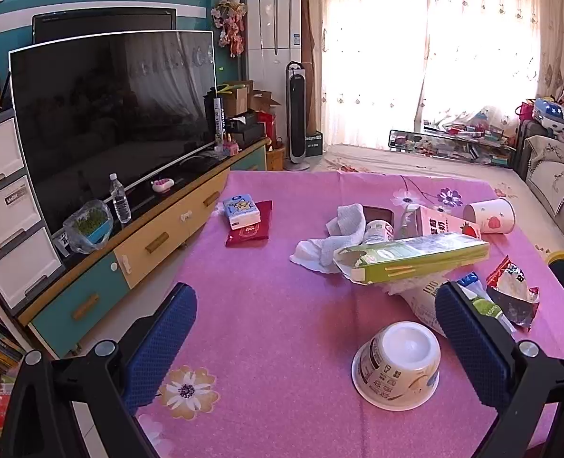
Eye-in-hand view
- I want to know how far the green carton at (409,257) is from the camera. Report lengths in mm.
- 265 mm
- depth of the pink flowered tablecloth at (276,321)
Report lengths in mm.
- 331 mm
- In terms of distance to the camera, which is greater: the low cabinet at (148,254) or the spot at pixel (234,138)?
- the spot at pixel (234,138)
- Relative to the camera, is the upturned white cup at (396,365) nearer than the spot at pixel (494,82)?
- yes
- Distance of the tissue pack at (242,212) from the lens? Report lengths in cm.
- 48.9 cm
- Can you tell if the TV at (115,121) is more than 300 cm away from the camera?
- no
